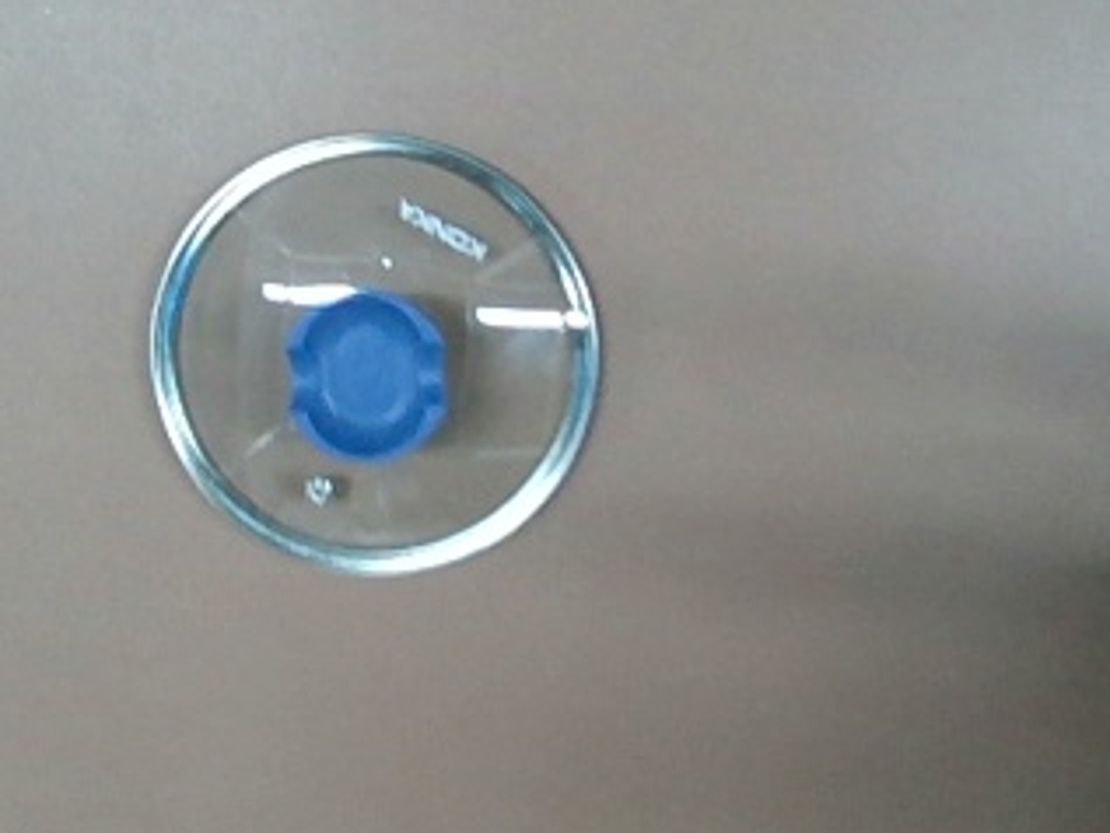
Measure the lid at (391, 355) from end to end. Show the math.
Actual span ~ 17.3 cm
Edge pixels: (152, 355), (597, 355)
Span in pixels = 597 - 152 = 445 px
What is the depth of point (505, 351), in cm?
53.2
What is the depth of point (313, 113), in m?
0.514
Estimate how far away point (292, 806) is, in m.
0.566
